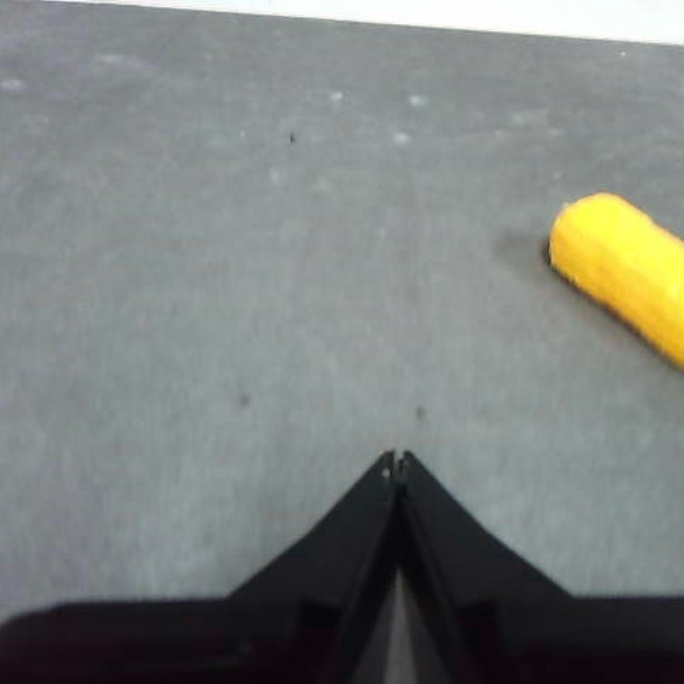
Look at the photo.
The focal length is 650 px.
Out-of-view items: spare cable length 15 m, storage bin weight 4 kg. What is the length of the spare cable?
The spare cable is 15 m long.
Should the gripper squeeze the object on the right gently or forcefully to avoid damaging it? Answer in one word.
Gently
How far do the fingertips need to slide left or right to match up with the corn cob at pixel (671, 295), in metres?
The lateral shift required before the jaws line up with the corn cob at pixel (671, 295) is 0.124 m to the right.
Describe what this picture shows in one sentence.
A yellow, rounded, elongated object lies on a grey surface at the right, with the dark jaws of a gripper at the bottom.
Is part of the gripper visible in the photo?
Yes, part of the gripper is visible.
Give the along-axis distance from the fingertip plane to the corn cob at pixel (671, 295). Measure in metres.
In the pointing direction, the distance still to close between the jaws and the corn cob at pixel (671, 295) is 0.167 m.
